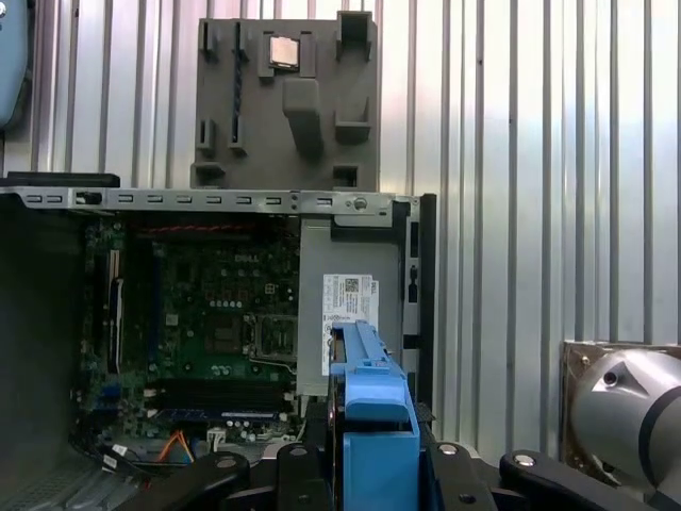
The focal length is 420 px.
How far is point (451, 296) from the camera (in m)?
0.48
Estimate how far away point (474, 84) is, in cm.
49.3
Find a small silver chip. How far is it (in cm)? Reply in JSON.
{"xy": [282, 47], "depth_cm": 47.5}
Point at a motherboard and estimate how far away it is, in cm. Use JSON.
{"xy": [189, 322], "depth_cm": 46.4}
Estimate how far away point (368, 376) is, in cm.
13.7
